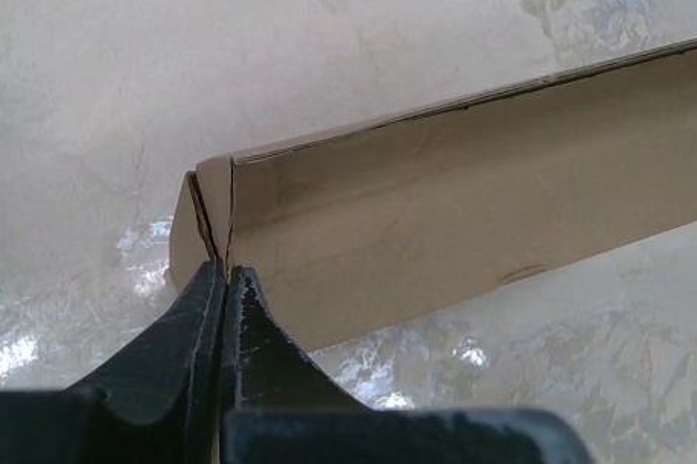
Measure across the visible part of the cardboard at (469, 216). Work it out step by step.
Actual span ≈ 6.3 cm
Edge pixels: (442, 105), (488, 291)
Apparent span = √((488 - 442)² + (291 - 105)²) = 192 px
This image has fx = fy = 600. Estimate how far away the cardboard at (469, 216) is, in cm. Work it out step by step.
Depth = focal length · actual span / apparent span = 600 · 6.3 / 192 = 19.7 cm
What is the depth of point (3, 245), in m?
0.333
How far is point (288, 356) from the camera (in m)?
0.088
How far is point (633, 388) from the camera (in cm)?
37.5
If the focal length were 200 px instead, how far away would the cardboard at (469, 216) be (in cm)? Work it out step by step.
Depth = focal length · actual span / apparent span = 200 · 6.3 / 192 = 6.6 cm
